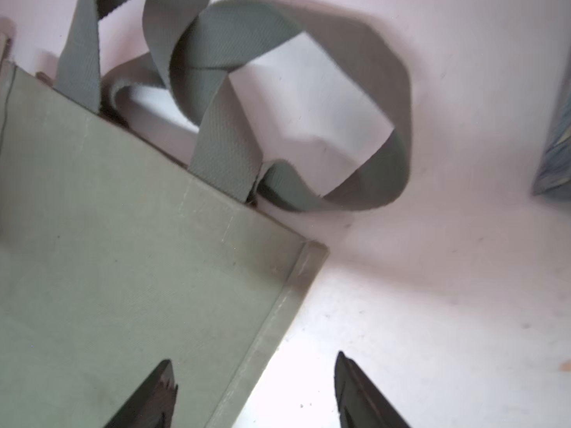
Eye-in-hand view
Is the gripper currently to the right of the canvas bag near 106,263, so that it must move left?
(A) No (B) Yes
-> B
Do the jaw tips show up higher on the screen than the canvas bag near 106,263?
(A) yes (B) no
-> B
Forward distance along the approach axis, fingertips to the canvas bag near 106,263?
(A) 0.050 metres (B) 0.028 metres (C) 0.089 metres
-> C
